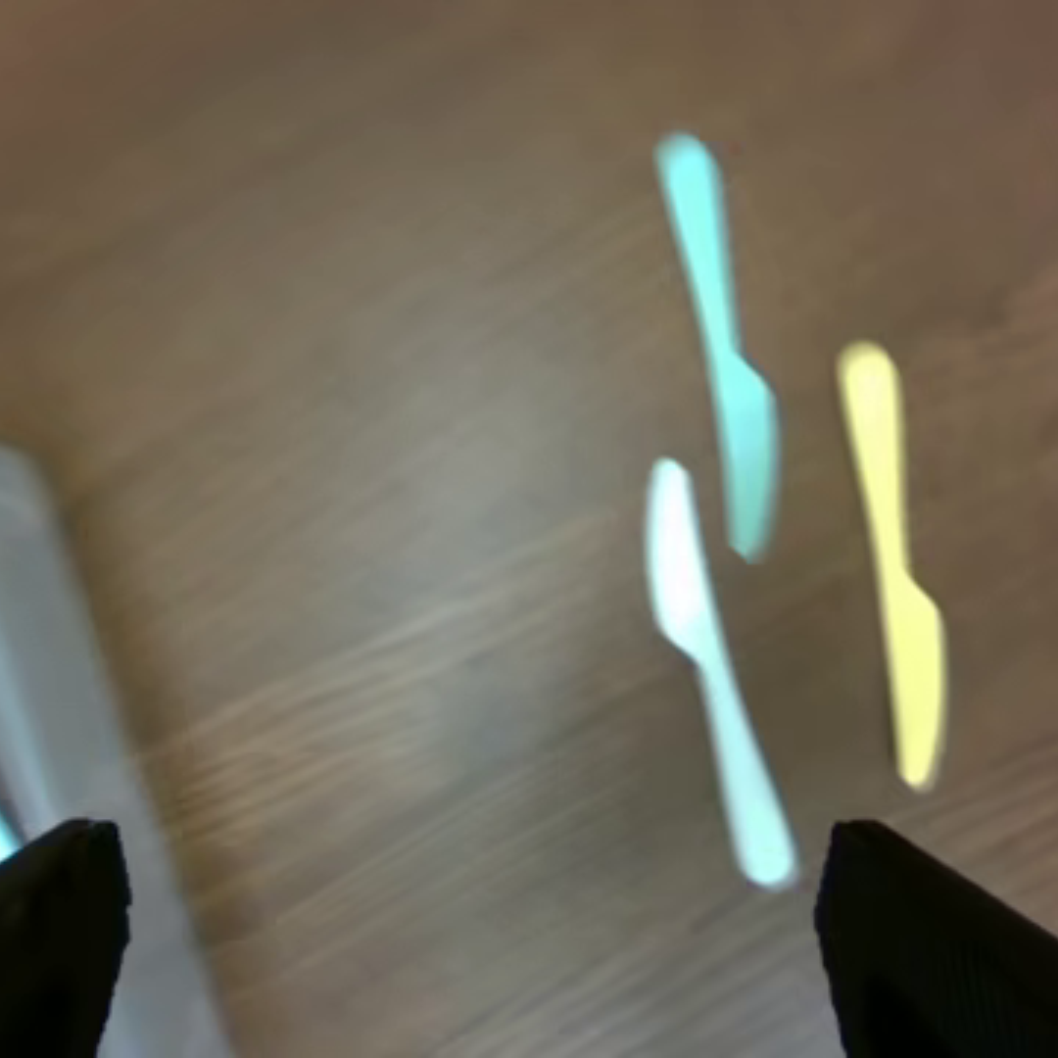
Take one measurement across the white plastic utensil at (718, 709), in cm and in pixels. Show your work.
Real size ≈ 17.2 cm
Edges: (652, 478), (769, 884)
Size in pixels = √((769 - 652)² + (884 - 478)²) = 423 px
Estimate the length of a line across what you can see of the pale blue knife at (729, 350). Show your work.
Real size ≈ 17.3 cm
Edges: (688, 136), (766, 543)
Size in pixels = √((766 - 688)² + (543 - 136)²) = 414 px
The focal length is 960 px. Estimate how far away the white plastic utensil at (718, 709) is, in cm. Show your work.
Distance from the camera = focal length · real size / size in pixels = 960 · 17.2 / 423 = 39.0 cm
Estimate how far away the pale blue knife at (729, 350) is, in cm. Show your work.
Distance from the camera = focal length · real size / size in pixels = 960 · 17.3 / 414 = 40.1 cm
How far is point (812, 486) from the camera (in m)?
0.388
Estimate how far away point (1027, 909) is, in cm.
37.2
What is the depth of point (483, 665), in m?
0.402
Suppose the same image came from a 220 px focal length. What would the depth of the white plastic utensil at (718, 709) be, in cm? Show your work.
Distance from the camera = focal length · real size / size in pixels = 220 · 17.2 / 423 = 8.9 cm
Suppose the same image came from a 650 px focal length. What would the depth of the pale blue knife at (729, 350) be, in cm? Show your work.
Distance from the camera = focal length · real size / size in pixels = 650 · 17.3 / 414 = 27.2 cm
